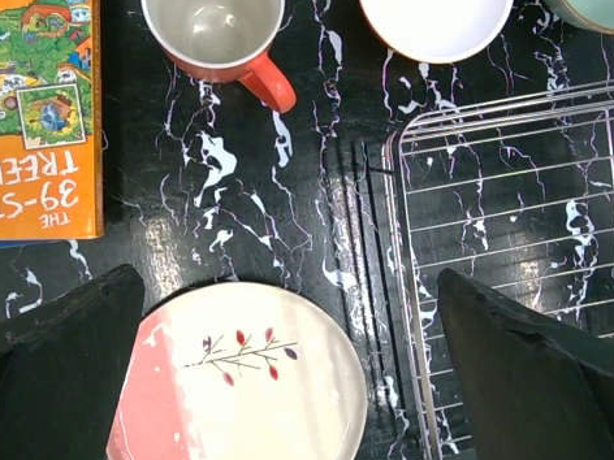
[request] Which of these is closer to the viewer: point x=12, y=103 or point x=467, y=60?
[reply] I'd say point x=12, y=103.
[request] Which of these is closer to the viewer: point x=260, y=17 or point x=435, y=291?
[reply] I'd say point x=260, y=17.
[request] Which of these is closer to the viewer: point x=21, y=224 or point x=228, y=134?
[reply] I'd say point x=21, y=224.
